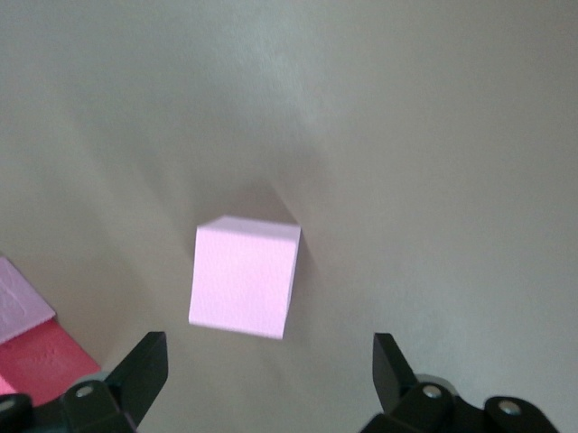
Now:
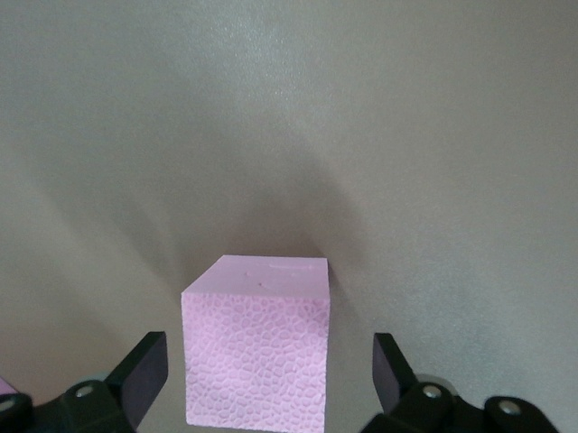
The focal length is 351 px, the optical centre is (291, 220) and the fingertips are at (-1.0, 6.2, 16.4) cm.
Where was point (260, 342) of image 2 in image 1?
[246, 267]
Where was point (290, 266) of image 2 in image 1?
[272, 227]
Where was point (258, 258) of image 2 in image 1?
[250, 221]
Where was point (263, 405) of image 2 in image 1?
[243, 312]
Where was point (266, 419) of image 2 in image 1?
[244, 323]
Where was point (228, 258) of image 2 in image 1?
[228, 218]
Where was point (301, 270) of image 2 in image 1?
[280, 230]
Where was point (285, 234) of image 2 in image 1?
[272, 206]
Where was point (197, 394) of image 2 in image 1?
[198, 301]
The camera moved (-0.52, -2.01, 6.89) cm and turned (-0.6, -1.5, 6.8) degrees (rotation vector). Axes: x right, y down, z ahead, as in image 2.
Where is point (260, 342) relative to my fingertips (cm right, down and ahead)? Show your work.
Match in image 1: (246, 267)
Lens distortion: small
Without the rotation = (246, 267) rotated by (0.6, 1.5, -6.8) degrees = (261, 268)
Parallax in y = 268 − 342 = -74 px
Pixels from centre = 268 − 220 = 48 px
Depth = (focal length × move down − pixels from centre × move ahead) ÷ parallax = (351 × (-2.01) − 48 × 6.89) ÷ (-74) = (-705.51 − 330.72) ÷ (-74) = -1036.23 ÷ (-74) = 14.0 cm
Right of the camera = (x − centre x) × depth ÷ focal length = (260 − 291) × 14.0 ÷ 351 = -1.2 cm
Down from the camera = (y − centre y) × depth ÷ focal length = (342 − 220) × 14.0 ÷ 351 = 4.9 cm
Offset = (right, down, depth) − fingertips = (-1.2, 4.9, 14.0) − (-1.0, 6.2, 16.4) = (-0.2, -1.3, -2.4) cm
Between the fingers? maybe
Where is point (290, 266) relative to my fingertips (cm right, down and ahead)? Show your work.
Match in image 1: (272, 227)
Lens distortion: small
Without the rotation = (272, 227) rotated by (0.6, 1.5, -6.8) degrees = (282, 225)
Parallax in y = 225 − 266 = -41 px
Pixels from centre = 225 − 220 = 5 px
Depth = (focal length × move down − pixels from centre × move ahead) ÷ parallax = (351 × (-2.01) − 5 × 6.89) ÷ (-41) = (-705.51 − 34.45) ÷ (-41) = -739.96 ÷ (-41) = 18.0 cm
Right of the camera = (x − centre x) × depth ÷ focal length = (290 − 291) × 18.0 ÷ 351 = -0.1 cm
Down from the camera = (y − centre y) × depth ÷ focal length = (266 − 220) × 18.0 ÷ 351 = 2.4 cm
Offset = (right, down, depth) − fingertips = (-0.1, 2.4, 18.0) − (-1.0, 6.2, 16.4) = (0.9, -3.8, 1.6) cm
Between the fingers? no
